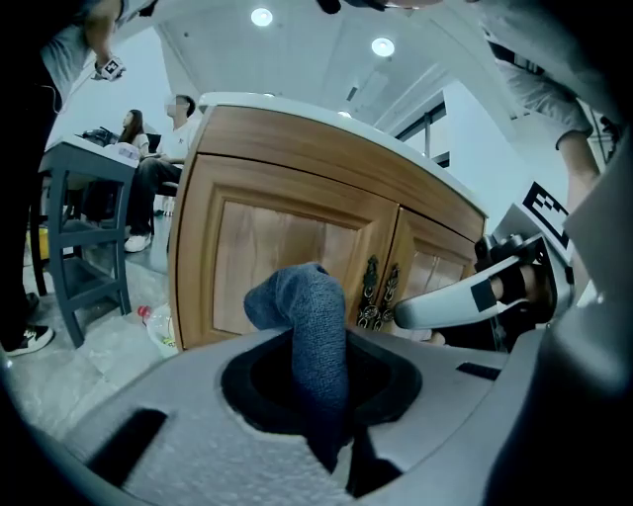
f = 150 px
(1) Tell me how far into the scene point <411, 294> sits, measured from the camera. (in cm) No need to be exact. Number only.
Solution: 23
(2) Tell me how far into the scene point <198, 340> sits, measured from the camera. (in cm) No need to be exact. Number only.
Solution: 17
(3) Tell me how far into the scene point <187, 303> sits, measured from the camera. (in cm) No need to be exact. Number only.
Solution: 16
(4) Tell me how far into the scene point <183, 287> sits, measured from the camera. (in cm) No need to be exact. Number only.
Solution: 16
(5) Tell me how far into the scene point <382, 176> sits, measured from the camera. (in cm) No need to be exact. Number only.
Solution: 18
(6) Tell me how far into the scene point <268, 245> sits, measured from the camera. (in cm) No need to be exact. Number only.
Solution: 18
